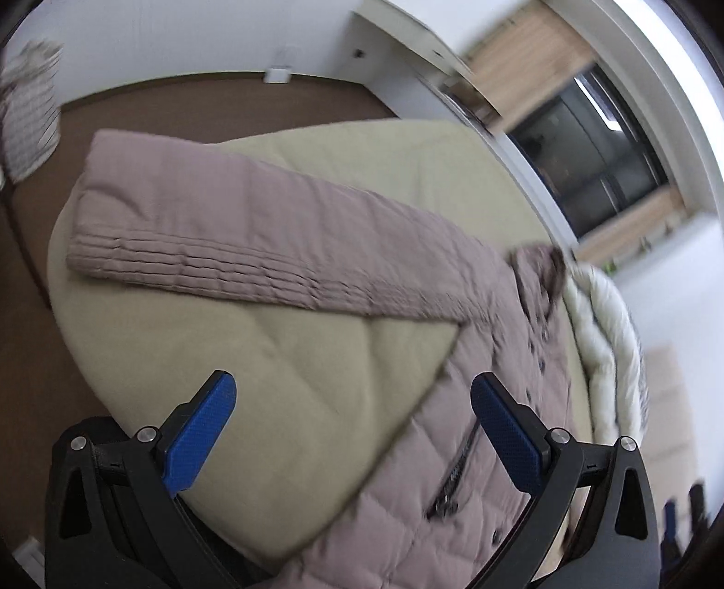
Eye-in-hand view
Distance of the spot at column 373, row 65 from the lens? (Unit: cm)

155.9

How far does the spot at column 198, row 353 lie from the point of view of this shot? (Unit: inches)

6.0

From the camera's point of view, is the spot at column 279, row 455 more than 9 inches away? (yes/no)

no

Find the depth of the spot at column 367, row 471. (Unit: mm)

179

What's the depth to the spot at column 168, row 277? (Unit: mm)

154

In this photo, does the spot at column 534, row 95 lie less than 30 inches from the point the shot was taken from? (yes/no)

no

